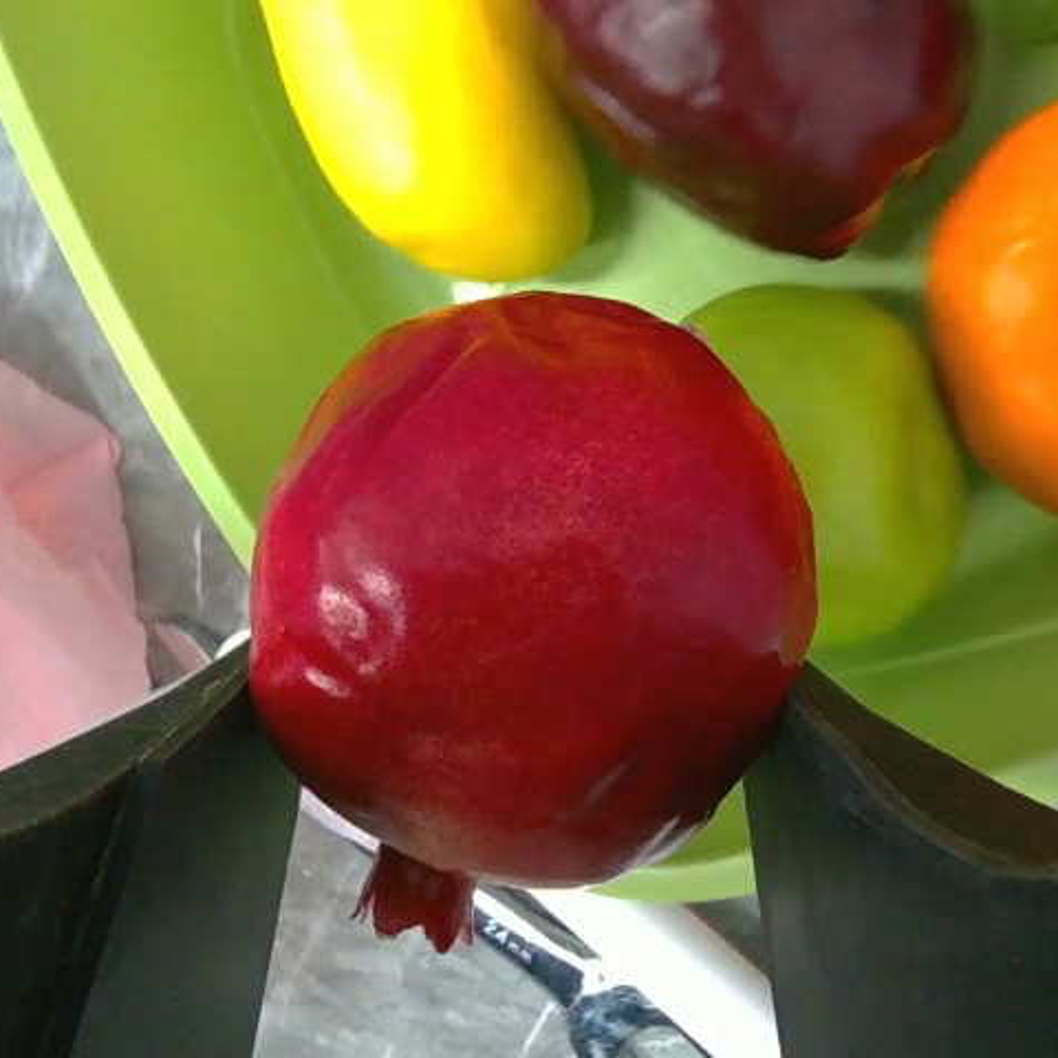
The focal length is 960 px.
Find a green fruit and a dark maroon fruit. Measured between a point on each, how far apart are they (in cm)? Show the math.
Green fruit: pixel (847, 430), depth ≈ 16.7 cm
Dark maroon fruit: pixel (761, 100), depth ≈ 16.3 cm
Gap in the image plane ≈ 5.8 cm
Depth gap = 16.7 - 16.3 = 0.4 cm
Total distance = √(gap in the image plane² + depth gap²) = √(5.8² + 0.4²) = 5.8 cm
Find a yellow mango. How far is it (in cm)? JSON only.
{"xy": [428, 122], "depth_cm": 19.7}
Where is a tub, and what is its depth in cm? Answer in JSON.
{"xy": [124, 245], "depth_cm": 20.1}
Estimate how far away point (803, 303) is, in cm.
18.1
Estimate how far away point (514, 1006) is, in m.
0.297
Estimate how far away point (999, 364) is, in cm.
16.9
